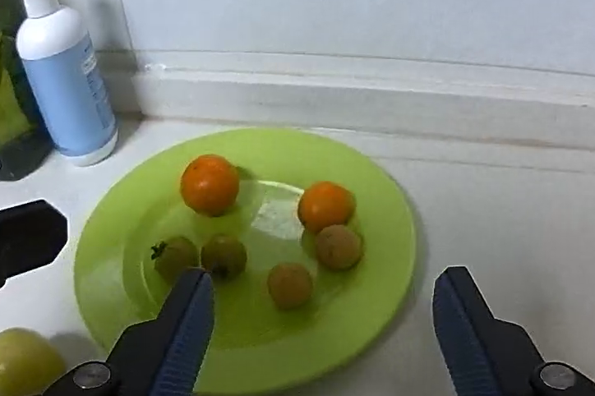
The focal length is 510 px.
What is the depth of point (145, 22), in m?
0.414
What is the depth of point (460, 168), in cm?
38.2
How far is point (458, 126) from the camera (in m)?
0.403
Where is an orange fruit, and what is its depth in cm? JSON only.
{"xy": [209, 186], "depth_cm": 33.1}
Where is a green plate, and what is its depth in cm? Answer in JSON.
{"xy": [264, 349], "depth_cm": 25.7}
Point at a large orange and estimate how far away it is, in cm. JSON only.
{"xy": [327, 204], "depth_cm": 31.9}
